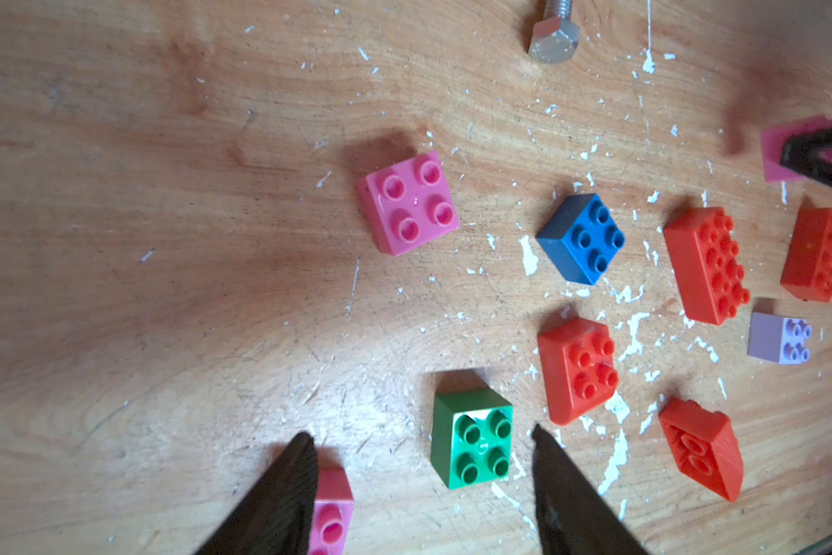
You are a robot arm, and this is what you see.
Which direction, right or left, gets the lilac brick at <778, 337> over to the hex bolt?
left
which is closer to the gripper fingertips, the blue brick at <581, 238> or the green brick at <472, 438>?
the green brick
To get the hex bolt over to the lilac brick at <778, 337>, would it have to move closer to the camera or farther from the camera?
farther
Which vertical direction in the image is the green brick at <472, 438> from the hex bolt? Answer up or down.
down
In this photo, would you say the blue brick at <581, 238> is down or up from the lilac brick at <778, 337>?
up
